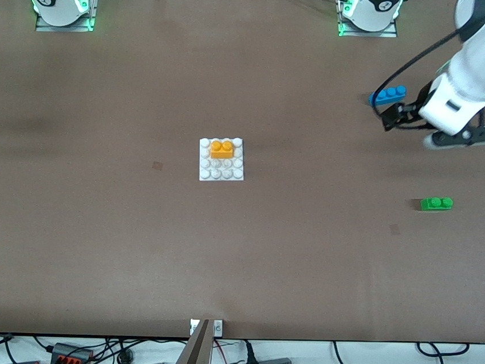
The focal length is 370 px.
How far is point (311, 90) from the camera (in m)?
1.190
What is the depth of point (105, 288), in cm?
100.1
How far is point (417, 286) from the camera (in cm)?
99.8
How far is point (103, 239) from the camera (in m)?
1.040
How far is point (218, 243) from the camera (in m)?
1.036
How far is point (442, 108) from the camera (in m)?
0.568
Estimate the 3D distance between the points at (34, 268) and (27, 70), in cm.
62.9
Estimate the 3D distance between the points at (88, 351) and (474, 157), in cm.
121.8
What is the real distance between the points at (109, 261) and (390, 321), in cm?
76.0
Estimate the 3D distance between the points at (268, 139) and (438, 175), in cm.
50.9
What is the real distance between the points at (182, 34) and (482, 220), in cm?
106.5
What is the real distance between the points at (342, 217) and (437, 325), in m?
0.354
